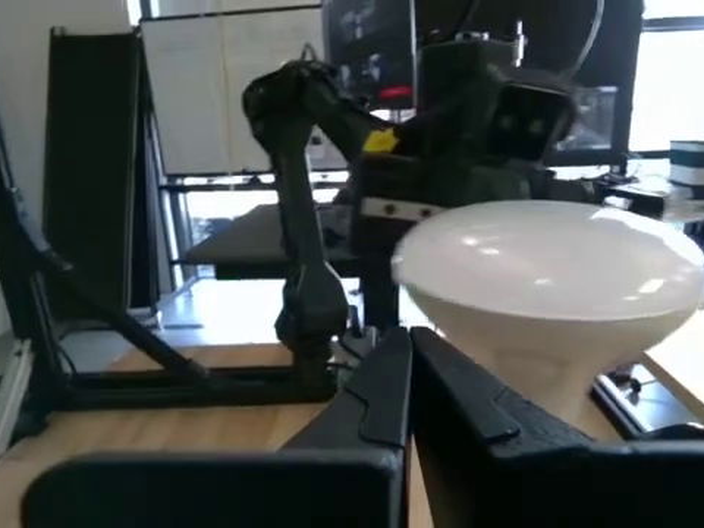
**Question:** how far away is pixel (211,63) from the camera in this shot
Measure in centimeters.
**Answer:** Looks like 267.3 centimeters.

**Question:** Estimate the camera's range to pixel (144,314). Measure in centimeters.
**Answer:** Pixel (144,314) sits about 281.2 centimeters away.

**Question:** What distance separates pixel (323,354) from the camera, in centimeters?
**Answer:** The camera is 63.5 centimeters from pixel (323,354).

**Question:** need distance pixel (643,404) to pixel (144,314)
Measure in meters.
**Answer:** roughly 2.733 meters

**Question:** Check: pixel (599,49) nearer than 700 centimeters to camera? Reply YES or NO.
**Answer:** YES

